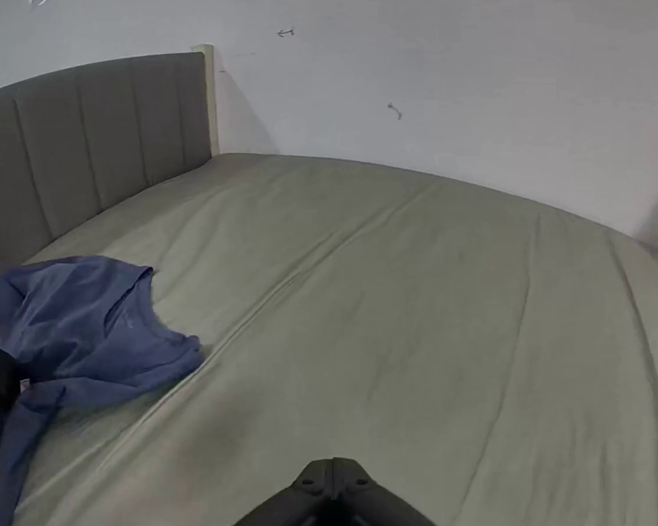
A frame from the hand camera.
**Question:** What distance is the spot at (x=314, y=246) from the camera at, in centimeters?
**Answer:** 50.0 cm.

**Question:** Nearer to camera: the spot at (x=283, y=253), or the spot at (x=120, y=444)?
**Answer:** The spot at (x=120, y=444).

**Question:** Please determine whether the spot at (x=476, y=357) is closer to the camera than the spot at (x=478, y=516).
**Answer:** No.

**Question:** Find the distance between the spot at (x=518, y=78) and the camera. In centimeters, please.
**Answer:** 71.7 cm.

